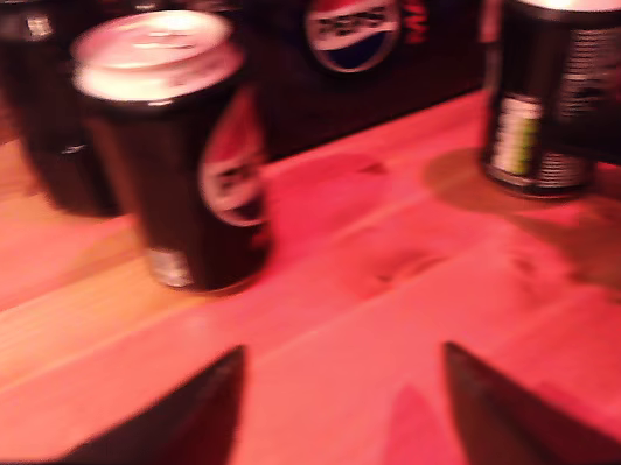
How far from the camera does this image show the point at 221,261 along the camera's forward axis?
9.41 inches

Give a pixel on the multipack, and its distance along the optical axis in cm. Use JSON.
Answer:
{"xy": [347, 22], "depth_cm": 31.5}

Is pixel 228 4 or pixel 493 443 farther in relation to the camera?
pixel 228 4

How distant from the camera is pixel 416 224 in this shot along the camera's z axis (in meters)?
0.28

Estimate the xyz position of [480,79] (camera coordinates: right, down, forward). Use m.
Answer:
(0.124, -0.112, 0.387)

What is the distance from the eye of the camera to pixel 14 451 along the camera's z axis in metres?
0.20

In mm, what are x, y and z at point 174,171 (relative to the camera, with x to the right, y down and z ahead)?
(-52, -23, 205)

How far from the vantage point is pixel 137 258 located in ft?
0.92

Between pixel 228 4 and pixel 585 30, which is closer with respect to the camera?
pixel 585 30

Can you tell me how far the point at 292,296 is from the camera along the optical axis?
0.25m

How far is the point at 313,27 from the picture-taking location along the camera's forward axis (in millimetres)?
307

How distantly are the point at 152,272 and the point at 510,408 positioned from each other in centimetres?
19.7

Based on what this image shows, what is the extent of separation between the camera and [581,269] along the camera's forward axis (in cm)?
25.1

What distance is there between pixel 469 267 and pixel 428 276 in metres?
0.02

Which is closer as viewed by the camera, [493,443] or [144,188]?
[493,443]

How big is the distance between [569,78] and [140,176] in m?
0.19

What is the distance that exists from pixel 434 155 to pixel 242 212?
156 mm

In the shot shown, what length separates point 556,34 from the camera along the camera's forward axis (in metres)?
0.23
